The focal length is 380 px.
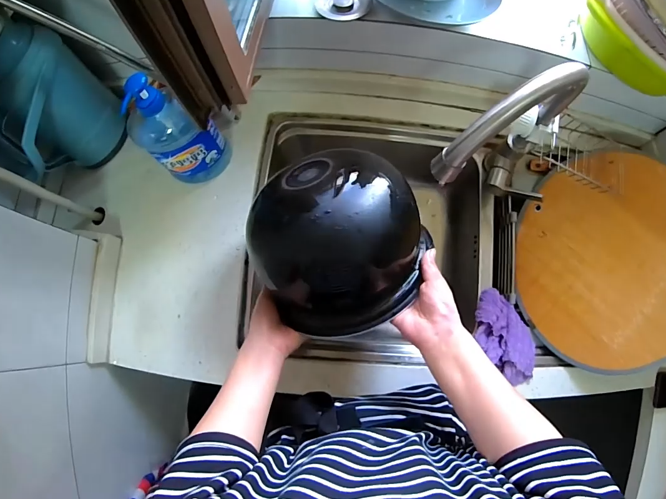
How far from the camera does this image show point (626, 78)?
0.429 metres

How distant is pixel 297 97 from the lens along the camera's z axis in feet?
2.226

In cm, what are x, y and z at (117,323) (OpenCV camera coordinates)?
(-39.2, 12.8, 60.5)

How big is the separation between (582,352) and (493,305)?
0.185 m

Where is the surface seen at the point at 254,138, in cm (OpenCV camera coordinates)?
(-14.5, -19.9, 66.3)

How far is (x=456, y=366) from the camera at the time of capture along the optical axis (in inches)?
14.50

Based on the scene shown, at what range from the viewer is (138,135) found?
0.522 meters

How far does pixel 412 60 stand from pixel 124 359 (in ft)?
2.330

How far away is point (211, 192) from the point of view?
0.657m

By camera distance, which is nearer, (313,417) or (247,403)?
(247,403)

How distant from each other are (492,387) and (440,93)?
494 millimetres

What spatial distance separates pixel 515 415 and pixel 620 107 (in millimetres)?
648

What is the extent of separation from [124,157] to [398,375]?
0.649 meters

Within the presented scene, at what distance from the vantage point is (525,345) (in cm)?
55.8

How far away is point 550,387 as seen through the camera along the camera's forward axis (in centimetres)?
55.1

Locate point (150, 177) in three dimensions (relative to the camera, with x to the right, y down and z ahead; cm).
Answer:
(-35.6, -13.9, 67.2)

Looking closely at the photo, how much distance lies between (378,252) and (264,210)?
145mm

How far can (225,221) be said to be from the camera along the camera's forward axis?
25.19 inches

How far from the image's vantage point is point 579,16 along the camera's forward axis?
414 mm
